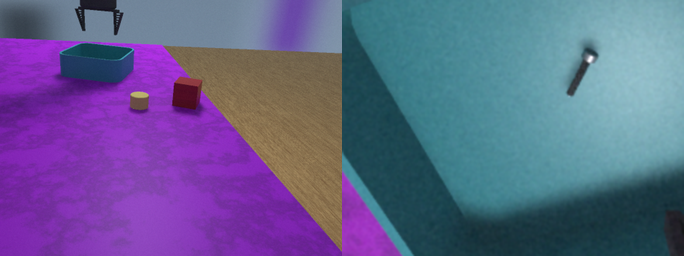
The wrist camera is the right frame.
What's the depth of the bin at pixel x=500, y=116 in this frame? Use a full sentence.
The depth of the bin at pixel x=500, y=116 is 27.3 cm.
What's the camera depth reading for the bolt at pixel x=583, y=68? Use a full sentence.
The bolt at pixel x=583, y=68 lies at roughly 24.7 cm from the camera.
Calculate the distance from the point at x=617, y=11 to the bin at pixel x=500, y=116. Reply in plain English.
Straight-line distance, the point at x=617, y=11 to the bin at pixel x=500, y=116: 8.1 cm.
